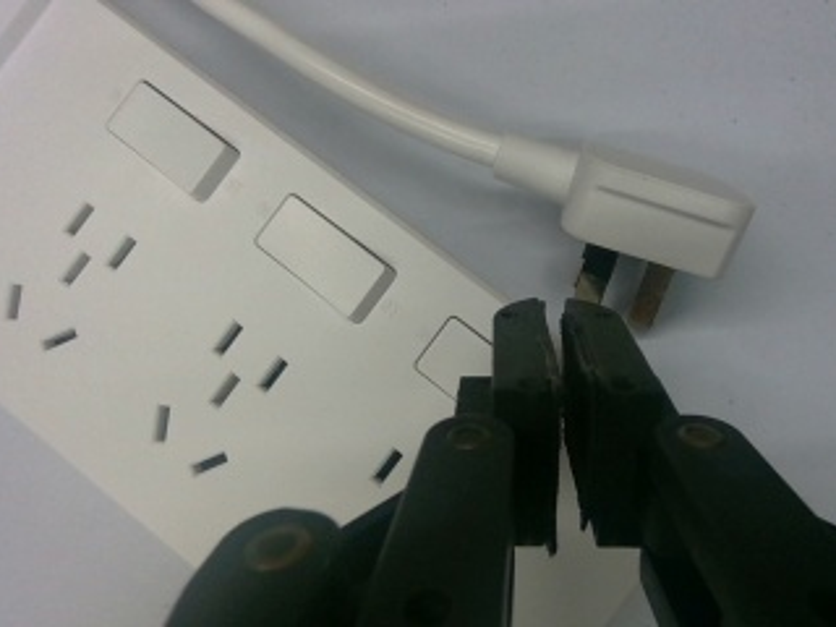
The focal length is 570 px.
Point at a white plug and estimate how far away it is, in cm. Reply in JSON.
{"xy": [657, 225], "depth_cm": 10.8}
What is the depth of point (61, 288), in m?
0.12
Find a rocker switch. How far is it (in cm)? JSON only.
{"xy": [455, 356], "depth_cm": 11.7}
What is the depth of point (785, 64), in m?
0.14
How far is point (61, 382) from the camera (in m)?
0.12
